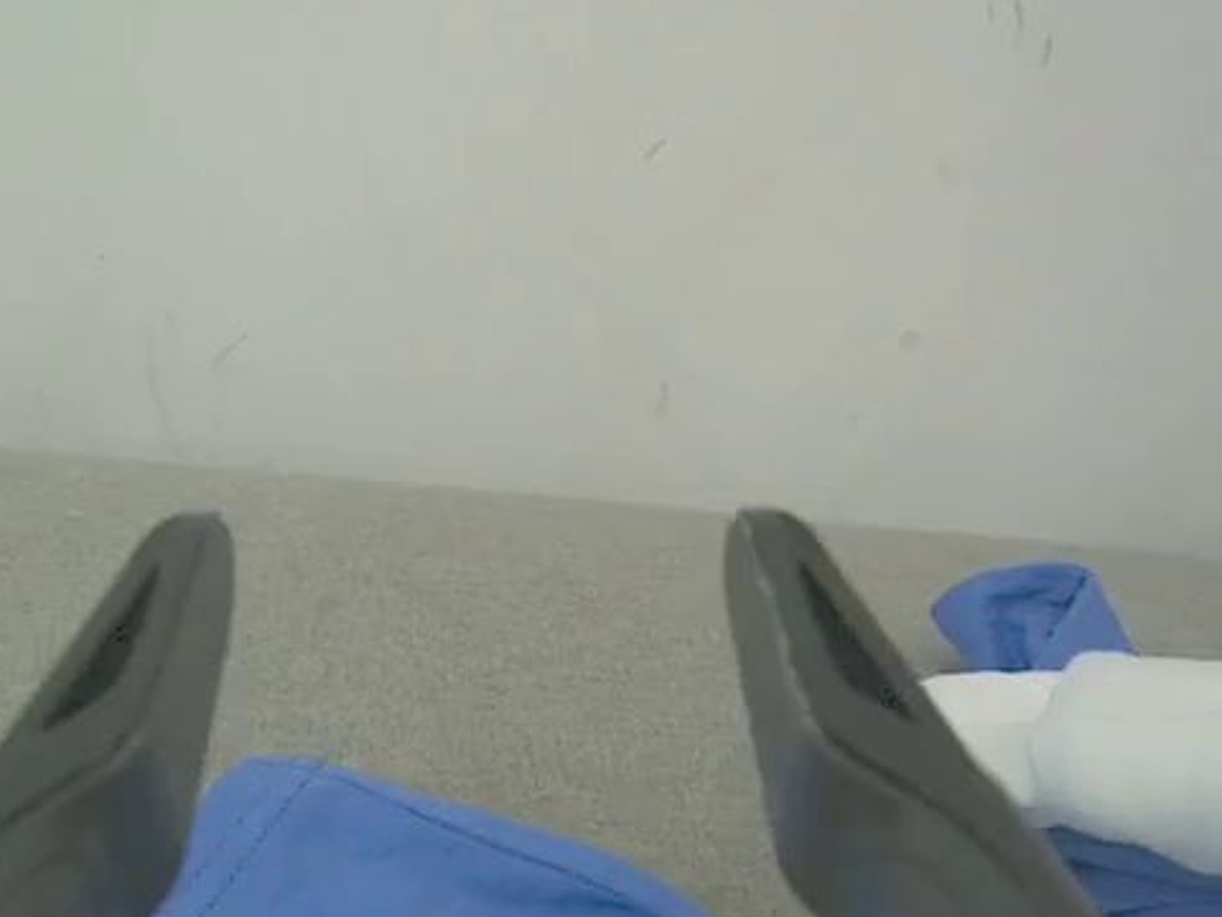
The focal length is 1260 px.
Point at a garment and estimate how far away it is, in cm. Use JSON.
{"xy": [1024, 612], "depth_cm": 38.4}
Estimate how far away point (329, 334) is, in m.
0.65
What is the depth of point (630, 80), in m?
0.60
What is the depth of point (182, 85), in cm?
59.1
